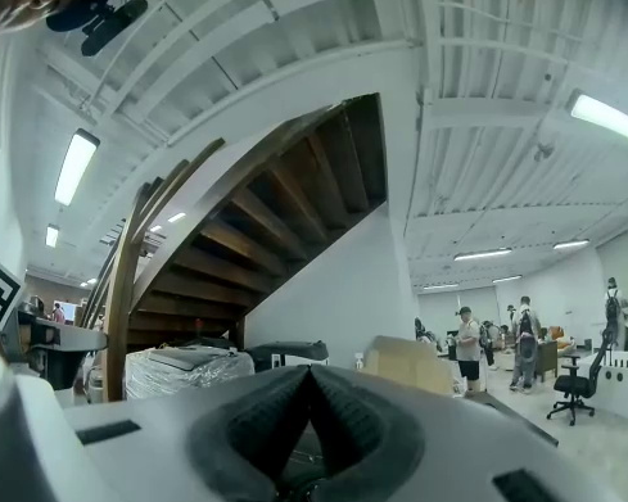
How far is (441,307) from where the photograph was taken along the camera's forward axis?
14.076ft

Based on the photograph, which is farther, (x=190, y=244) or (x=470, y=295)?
(x=470, y=295)

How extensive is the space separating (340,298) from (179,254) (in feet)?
4.627

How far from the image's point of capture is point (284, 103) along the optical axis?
904 millimetres

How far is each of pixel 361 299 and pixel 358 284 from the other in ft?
0.496

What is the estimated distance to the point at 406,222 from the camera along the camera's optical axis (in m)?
2.126

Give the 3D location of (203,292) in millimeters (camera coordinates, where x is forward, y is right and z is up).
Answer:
(1450, -925, -329)

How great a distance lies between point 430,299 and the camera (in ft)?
14.566

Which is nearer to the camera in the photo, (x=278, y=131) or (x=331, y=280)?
(x=278, y=131)

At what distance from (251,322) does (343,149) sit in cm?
193.8

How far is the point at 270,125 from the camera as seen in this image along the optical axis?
1027 mm

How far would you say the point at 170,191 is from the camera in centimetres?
109.0

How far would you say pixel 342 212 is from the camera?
174.9 cm

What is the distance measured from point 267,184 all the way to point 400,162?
955 mm

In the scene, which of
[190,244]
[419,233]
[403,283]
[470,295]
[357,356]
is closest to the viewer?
[357,356]

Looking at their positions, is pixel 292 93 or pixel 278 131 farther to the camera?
pixel 278 131

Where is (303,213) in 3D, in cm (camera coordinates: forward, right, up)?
(146.1, -7.8, 28.5)

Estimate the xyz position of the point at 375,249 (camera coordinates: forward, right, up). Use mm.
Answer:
(1877, 614, 19)

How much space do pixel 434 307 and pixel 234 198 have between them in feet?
16.883

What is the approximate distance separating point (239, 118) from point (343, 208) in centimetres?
111.2

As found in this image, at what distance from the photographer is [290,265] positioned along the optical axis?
203.0cm

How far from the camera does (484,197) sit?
6.226ft

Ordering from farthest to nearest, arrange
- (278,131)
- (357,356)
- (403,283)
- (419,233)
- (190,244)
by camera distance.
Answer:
(419,233) → (403,283) → (190,244) → (278,131) → (357,356)
